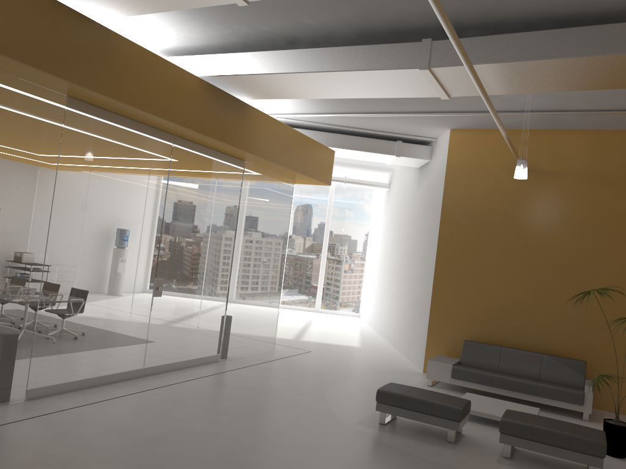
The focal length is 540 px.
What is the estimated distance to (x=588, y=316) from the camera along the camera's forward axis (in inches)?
345

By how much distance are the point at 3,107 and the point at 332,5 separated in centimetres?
342

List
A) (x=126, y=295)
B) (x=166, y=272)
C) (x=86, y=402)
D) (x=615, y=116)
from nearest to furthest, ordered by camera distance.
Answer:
(x=86, y=402) → (x=126, y=295) → (x=166, y=272) → (x=615, y=116)

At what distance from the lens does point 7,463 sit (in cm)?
422

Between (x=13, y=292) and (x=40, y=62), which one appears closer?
(x=40, y=62)

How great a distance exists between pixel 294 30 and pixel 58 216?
3.42 meters

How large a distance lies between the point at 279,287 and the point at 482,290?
12.1 feet

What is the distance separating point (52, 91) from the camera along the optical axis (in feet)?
18.6

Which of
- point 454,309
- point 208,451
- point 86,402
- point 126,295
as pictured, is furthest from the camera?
point 454,309

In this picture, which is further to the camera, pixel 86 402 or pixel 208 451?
pixel 86 402

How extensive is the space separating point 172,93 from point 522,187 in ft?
20.0

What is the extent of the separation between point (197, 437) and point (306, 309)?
12.6 metres

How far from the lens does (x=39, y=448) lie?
4.57 m

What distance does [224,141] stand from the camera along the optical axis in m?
7.56

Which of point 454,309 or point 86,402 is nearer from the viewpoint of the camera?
point 86,402

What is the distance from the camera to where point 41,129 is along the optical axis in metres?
5.61

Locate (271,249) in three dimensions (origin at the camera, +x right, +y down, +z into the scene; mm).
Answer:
(-753, 273, 9898)

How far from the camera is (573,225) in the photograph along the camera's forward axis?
8961 mm

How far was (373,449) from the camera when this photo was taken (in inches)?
218

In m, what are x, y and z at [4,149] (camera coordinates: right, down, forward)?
(-3.01, -0.82, 5.28)

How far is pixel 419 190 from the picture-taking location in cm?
1187

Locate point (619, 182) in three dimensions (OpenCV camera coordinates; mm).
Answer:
(4929, -830, 8716)

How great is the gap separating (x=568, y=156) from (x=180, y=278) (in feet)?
21.7
